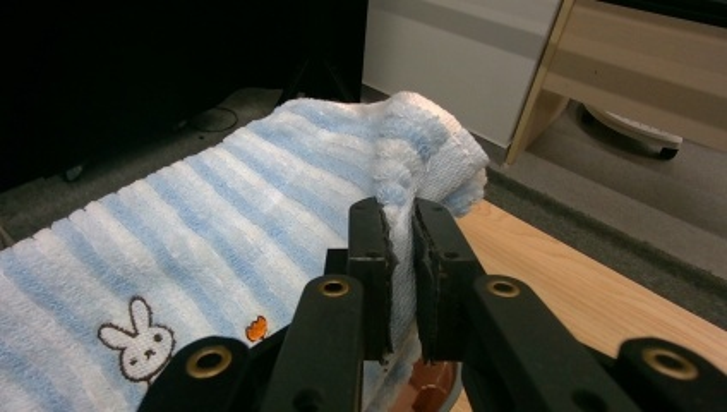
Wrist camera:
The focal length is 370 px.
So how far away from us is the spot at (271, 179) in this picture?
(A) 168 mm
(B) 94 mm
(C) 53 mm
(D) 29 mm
A

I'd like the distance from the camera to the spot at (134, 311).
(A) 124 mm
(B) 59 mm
A

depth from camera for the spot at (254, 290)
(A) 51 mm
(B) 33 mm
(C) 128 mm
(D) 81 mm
C

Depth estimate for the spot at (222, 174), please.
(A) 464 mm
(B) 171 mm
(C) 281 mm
B

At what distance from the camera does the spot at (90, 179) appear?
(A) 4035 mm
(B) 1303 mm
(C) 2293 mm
B

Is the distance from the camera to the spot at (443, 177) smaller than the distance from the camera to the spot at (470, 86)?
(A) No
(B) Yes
B

